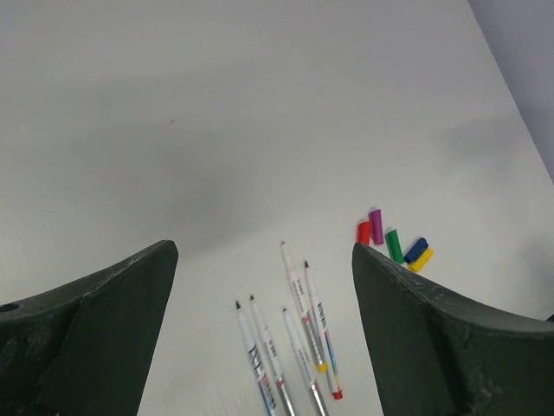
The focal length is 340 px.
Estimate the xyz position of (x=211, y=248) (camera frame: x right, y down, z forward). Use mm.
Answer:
(-60, 35, 317)

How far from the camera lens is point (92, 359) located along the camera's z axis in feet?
0.28

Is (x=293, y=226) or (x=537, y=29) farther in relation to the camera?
(x=537, y=29)

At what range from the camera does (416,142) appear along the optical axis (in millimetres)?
478

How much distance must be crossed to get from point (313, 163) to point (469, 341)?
34.2 cm

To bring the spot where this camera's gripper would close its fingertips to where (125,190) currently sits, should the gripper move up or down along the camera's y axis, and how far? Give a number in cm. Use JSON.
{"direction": "up", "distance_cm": 3.7}

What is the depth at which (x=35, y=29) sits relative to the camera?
304 mm

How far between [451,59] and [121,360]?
2.165ft

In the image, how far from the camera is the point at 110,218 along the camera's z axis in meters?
0.29

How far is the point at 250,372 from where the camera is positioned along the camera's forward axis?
0.991 feet

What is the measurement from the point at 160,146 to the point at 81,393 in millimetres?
271

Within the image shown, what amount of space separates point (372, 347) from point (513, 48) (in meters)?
0.76

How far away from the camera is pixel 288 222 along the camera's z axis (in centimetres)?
35.9

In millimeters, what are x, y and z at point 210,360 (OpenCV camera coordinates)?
(-56, 129, 291)

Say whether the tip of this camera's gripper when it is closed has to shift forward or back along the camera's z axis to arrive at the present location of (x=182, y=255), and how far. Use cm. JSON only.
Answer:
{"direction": "forward", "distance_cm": 15.5}

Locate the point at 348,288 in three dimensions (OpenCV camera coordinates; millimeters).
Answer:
(79, 84, 368)

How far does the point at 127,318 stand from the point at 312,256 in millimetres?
268

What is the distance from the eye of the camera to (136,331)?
0.11 meters

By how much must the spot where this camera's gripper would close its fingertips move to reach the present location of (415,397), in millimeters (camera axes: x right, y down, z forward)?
(34, 28, -66)

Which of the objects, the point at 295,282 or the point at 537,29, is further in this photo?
the point at 537,29

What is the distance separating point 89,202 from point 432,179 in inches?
16.59

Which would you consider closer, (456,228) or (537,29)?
(456,228)

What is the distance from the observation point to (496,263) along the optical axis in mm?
483

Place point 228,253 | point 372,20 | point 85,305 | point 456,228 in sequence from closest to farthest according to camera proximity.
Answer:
point 85,305 < point 228,253 < point 456,228 < point 372,20

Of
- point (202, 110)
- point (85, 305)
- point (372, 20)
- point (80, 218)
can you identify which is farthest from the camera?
point (372, 20)

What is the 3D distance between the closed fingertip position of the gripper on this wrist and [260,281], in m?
0.19

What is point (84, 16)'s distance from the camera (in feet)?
1.07
